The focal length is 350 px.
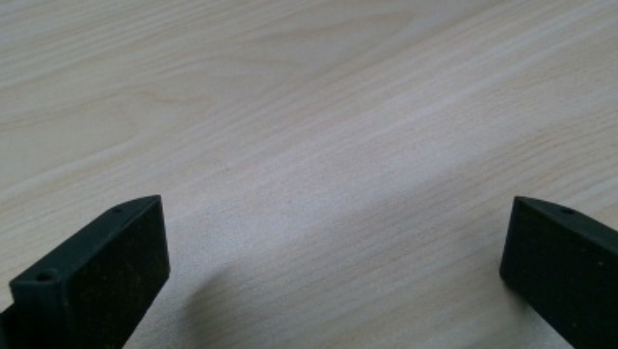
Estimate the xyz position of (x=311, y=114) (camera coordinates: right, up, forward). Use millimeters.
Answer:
(1, 25, 147)

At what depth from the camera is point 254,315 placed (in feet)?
0.377

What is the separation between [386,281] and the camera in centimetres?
11.8

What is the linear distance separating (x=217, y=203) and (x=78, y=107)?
0.083m

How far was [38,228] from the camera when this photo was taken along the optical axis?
5.10 inches

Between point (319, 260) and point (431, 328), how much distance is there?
42 mm

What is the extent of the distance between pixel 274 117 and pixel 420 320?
94 mm

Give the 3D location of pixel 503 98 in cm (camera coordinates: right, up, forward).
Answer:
(8.0, 3.1, 14.7)

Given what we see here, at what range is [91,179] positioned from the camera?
0.456 feet

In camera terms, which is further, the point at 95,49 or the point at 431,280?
the point at 95,49

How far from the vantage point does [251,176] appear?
13.7cm

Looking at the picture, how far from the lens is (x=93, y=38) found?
0.174 metres

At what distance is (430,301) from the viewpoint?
115 millimetres

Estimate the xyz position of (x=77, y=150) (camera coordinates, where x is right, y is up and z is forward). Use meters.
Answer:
(-0.097, 0.010, 0.145)

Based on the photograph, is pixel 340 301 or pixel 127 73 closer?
pixel 340 301

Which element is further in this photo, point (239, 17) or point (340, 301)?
point (239, 17)

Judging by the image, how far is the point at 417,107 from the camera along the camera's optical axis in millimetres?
147

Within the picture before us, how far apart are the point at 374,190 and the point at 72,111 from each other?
0.136 metres

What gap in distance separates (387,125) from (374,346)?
0.082m

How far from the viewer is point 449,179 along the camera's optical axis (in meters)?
0.133

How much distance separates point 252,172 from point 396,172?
0.180 ft
